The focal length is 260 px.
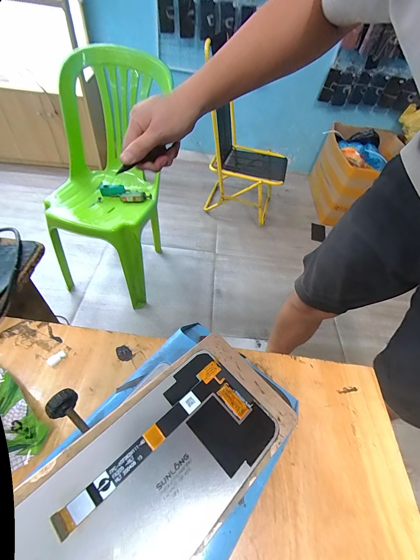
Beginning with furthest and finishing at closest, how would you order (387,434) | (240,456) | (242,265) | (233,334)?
(242,265), (233,334), (387,434), (240,456)

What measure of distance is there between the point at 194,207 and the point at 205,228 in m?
0.205

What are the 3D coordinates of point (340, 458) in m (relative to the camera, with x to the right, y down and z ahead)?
(0.137, 0.187, 0.275)

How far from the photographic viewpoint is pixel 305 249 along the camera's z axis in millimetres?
1530

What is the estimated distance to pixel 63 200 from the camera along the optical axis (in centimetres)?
100.1

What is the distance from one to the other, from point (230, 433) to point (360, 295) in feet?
1.706

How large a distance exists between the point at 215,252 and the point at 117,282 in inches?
21.18

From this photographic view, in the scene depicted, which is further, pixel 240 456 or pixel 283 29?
pixel 283 29

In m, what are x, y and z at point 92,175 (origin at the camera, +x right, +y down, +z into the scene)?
(-0.497, -0.443, 1.115)

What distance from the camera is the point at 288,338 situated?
2.656 ft

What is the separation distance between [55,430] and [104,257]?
1.200 meters

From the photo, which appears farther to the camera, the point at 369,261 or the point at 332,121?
the point at 332,121

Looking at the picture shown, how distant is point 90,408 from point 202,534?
0.633ft

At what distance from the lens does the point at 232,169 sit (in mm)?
1568

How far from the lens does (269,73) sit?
0.394 meters

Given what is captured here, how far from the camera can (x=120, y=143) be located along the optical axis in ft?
3.656

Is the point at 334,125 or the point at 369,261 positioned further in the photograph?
the point at 334,125

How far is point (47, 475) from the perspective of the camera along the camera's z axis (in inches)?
5.24

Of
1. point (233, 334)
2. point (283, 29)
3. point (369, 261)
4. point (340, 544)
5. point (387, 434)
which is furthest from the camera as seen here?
point (233, 334)

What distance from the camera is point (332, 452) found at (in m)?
0.277

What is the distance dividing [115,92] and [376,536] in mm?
1220

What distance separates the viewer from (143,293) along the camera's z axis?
47.19 inches

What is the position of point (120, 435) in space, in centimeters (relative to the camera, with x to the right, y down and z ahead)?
(-5.0, 8.7, 14.6)
